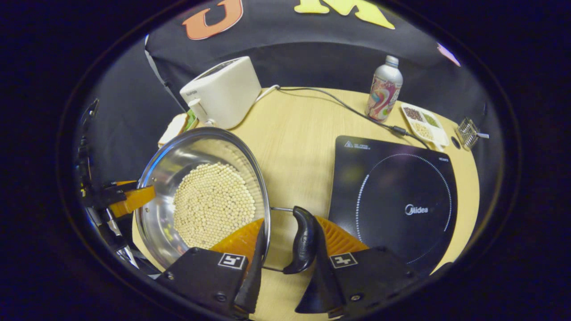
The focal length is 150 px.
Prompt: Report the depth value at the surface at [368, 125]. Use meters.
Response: The camera is 0.302 m from the surface at [368, 125].

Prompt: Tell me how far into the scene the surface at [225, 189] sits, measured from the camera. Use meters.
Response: The depth is 0.212 m.

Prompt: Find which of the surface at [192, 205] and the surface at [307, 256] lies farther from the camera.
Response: The surface at [192, 205] lies farther out.

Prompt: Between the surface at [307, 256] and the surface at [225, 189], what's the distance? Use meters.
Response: roughly 0.171 m

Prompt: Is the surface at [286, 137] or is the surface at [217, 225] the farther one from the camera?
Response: My answer is the surface at [286, 137].

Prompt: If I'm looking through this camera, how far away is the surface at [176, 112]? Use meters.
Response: That's 0.652 m.

